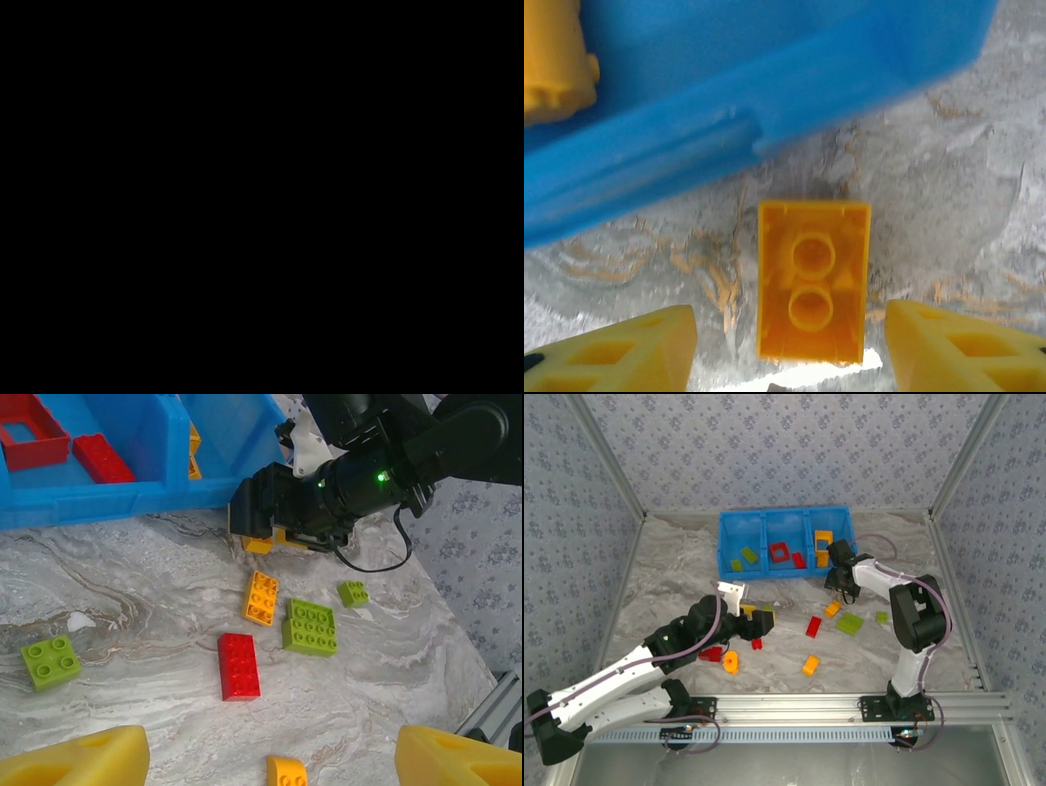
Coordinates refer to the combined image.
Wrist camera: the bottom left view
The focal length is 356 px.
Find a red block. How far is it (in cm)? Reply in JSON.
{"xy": [239, 665], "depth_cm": 34.1}
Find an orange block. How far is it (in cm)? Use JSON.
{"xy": [262, 598], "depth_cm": 39.5}
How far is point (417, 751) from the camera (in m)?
0.080
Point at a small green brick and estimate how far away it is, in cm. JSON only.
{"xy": [353, 593], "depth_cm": 48.3}
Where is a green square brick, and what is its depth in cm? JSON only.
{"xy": [51, 663], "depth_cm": 26.0}
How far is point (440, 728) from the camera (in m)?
0.477
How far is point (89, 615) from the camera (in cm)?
31.0
